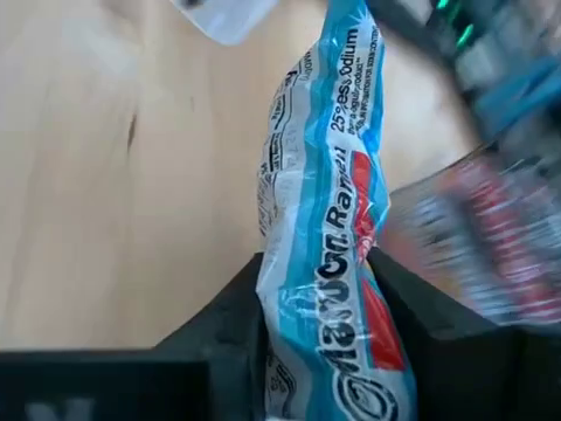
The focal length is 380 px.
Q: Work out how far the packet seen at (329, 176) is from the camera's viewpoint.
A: 87 millimetres
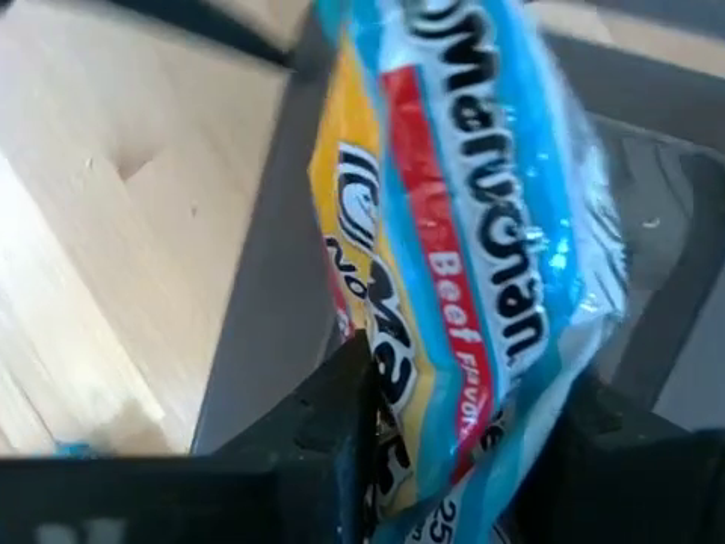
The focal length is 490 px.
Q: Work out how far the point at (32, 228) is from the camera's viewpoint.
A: 237 millimetres
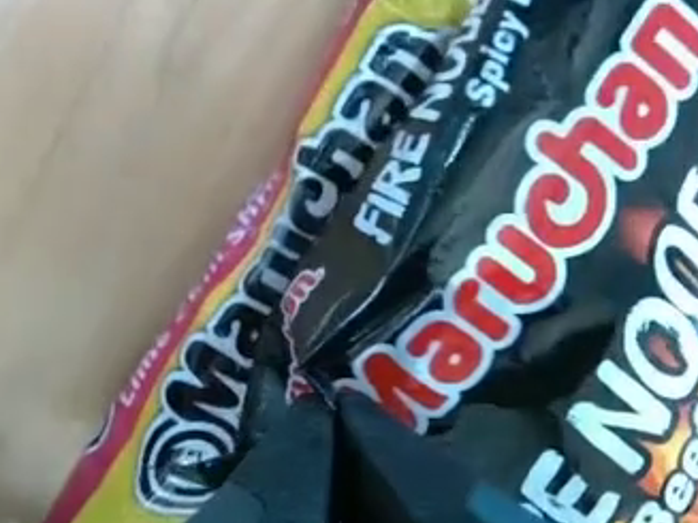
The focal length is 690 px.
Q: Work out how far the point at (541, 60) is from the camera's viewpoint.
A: 124 millimetres
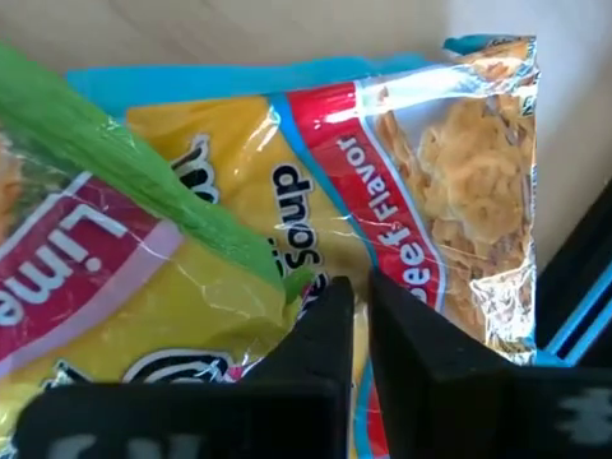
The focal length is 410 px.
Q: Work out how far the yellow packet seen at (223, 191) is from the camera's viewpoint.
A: 97 millimetres
